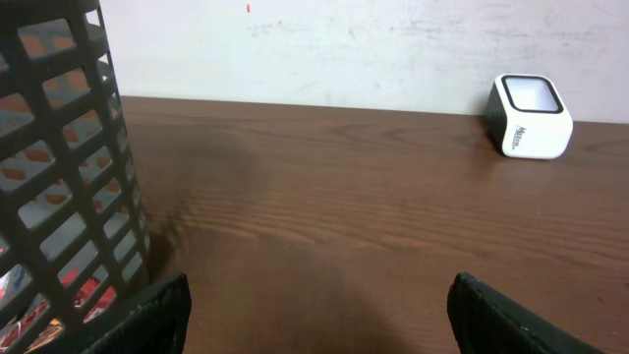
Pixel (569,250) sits three hundred eighteen millimetres from the camera.
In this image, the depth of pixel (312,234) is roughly three hundred thirty-six millimetres.
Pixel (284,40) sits five hundred fifty millimetres from the camera.
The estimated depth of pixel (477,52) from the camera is five hundred twenty-four millimetres.
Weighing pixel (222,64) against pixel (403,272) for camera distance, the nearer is pixel (403,272).
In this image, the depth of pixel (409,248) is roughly three hundred twenty millimetres.
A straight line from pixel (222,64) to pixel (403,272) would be four hundred eighty-seven millimetres long.
